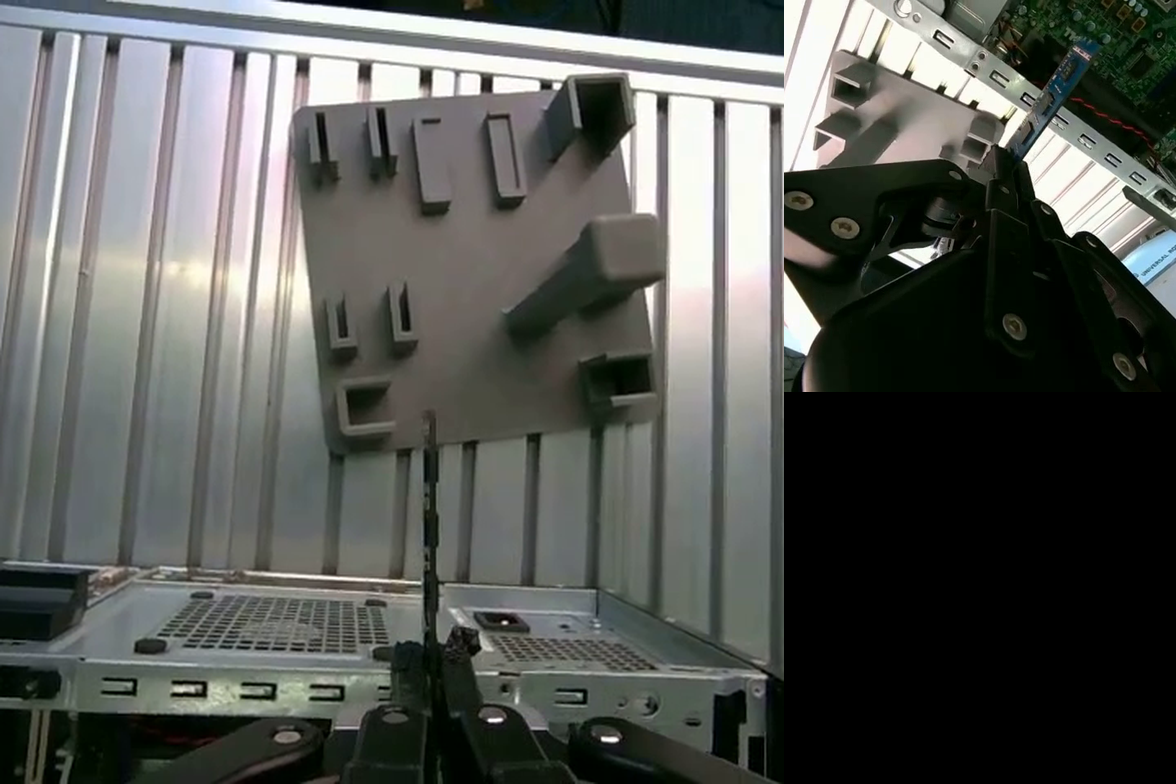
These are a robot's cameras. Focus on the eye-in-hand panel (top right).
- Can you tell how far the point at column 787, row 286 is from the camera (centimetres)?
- About 7.1 centimeters
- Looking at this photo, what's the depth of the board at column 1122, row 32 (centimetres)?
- About 29.9 centimeters
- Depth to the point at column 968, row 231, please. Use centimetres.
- About 11.3 centimeters
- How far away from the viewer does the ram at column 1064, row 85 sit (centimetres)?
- About 13.9 centimeters
